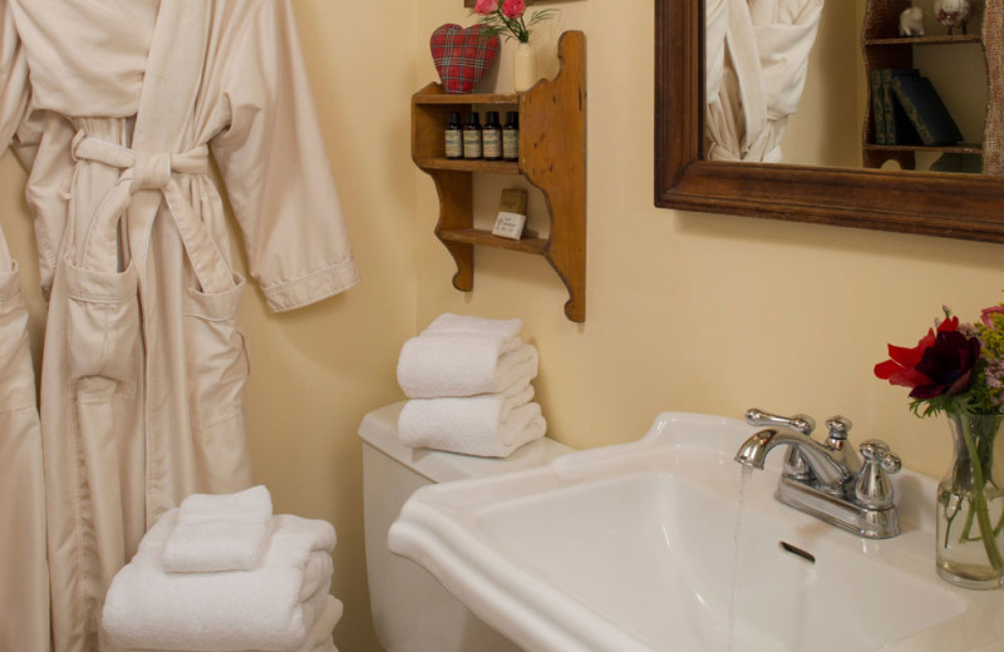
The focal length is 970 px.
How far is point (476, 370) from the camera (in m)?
1.634
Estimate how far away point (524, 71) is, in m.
1.622
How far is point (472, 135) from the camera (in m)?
1.732
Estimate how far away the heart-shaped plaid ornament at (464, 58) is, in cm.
174.2
